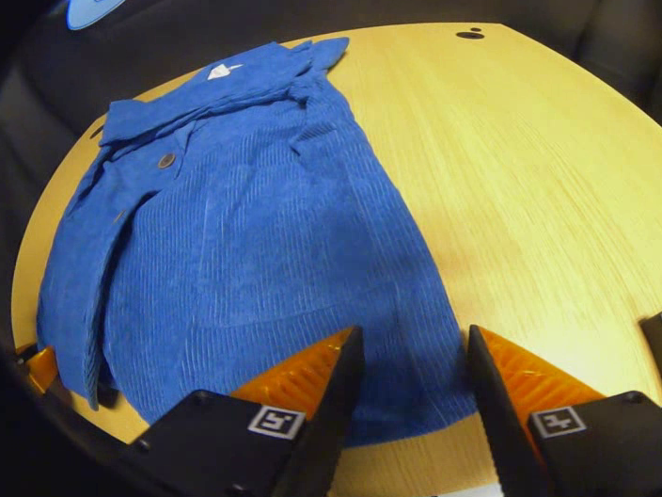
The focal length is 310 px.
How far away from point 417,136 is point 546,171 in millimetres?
120

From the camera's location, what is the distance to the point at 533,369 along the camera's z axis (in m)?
0.09

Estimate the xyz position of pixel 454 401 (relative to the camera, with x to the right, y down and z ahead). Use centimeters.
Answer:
(5.3, 8.7, 12.1)

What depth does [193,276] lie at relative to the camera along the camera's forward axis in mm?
202

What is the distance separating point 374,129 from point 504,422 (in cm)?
27.5

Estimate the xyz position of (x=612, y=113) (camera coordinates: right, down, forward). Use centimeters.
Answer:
(32.7, -18.6, 20.8)

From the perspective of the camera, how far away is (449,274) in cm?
16.8

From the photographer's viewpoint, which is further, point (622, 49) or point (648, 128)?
point (622, 49)

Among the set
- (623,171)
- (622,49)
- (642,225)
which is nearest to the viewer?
(642,225)

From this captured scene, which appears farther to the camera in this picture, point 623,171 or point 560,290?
point 623,171

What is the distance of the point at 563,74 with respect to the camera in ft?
0.89

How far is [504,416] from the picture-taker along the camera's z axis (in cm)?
6.8

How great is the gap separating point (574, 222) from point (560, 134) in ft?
0.42

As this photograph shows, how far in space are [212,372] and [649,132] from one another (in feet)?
1.63

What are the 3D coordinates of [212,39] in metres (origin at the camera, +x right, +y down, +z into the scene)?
(-0.327, -0.521, 0.503)

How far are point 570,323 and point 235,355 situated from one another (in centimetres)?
19.6

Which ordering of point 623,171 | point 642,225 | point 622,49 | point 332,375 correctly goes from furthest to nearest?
point 622,49, point 623,171, point 642,225, point 332,375

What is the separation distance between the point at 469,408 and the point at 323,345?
3.10 inches

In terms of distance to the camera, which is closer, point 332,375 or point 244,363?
point 332,375

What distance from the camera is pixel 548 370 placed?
0.278 ft

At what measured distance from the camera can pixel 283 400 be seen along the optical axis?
0.09m

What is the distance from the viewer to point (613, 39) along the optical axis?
32.3cm

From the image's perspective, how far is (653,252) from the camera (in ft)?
0.41
